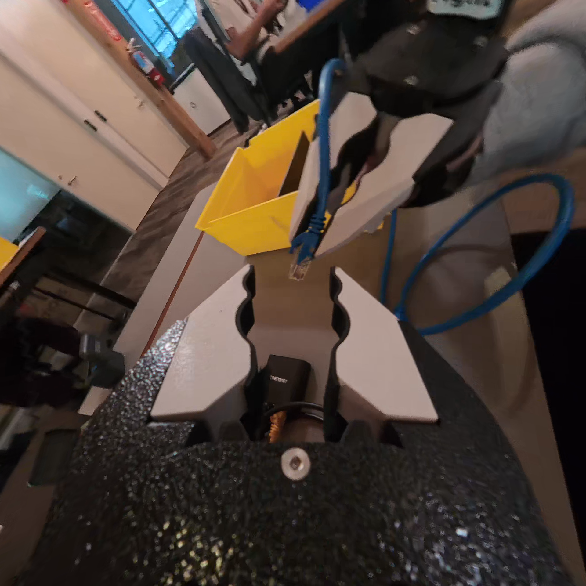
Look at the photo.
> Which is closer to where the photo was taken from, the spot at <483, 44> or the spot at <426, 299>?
The spot at <483, 44>.
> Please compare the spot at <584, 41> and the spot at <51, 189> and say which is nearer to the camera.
The spot at <584, 41>.
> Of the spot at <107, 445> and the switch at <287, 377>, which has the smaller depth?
The spot at <107, 445>.
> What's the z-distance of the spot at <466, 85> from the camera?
0.133 meters.
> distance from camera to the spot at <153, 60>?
3.890 meters.
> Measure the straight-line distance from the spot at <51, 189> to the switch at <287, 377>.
4.371 meters.
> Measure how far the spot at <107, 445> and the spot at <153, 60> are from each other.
5.754 meters.
